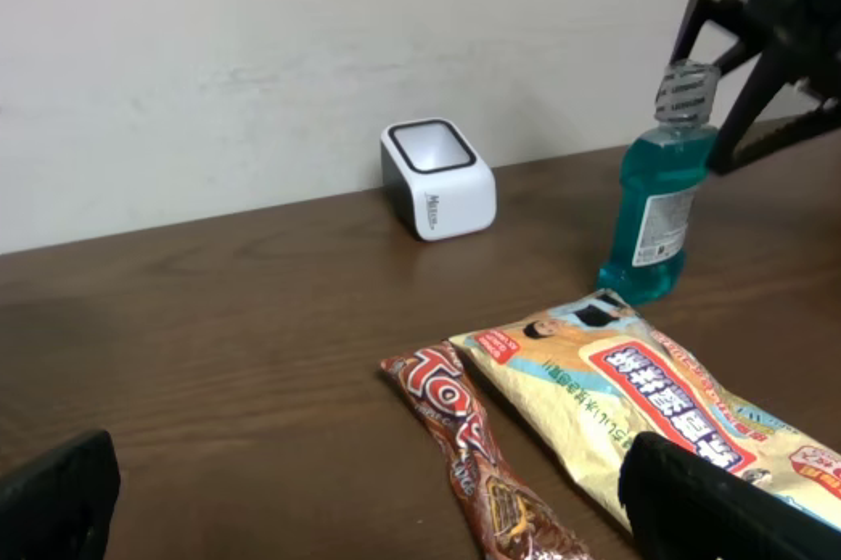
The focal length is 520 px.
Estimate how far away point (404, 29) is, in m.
0.568
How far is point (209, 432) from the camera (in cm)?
32.6
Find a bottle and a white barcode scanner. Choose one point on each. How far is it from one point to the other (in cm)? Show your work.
Bottle: pixel (668, 155), depth: about 34.5 cm
White barcode scanner: pixel (438, 177), depth: about 49.6 cm
Difference in the image plane: about 13.3 cm
Depth difference = 49.6 - 34.5 = 15.1 cm
Total distance = sqrt(difference in the image plane^2 + depth difference^2) = sqrt(13.3^2 + 15.1^2) = 20.1 cm
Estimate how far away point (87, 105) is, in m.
0.511
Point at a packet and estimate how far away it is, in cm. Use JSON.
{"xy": [603, 382], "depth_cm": 28.2}
